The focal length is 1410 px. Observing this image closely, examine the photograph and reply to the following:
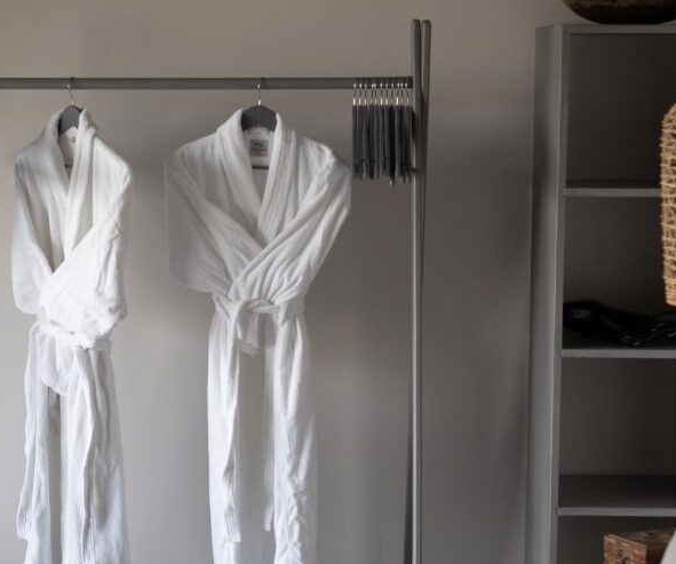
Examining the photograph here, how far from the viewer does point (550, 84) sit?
12.2 ft

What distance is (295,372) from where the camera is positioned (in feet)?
11.9

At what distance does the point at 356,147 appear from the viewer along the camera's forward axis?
3.59 metres

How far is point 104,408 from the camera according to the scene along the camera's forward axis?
3626mm

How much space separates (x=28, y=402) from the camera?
367 cm

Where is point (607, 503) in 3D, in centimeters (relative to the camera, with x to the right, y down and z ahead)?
(71, 58, 373)

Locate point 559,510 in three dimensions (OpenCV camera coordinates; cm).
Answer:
(58, 60, 371)

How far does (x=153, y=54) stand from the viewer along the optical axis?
13.0 ft

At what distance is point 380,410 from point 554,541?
0.64 m

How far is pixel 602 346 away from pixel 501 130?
27.2 inches

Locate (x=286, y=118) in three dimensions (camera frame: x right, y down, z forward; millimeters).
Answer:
(-146, -462, 3977)

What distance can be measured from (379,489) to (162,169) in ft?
3.65

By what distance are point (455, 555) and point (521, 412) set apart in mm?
460

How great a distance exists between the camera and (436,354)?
406cm

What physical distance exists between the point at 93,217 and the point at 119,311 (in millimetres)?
251

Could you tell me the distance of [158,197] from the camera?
13.0ft

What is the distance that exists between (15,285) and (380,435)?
114 cm

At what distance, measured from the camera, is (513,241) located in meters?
4.03
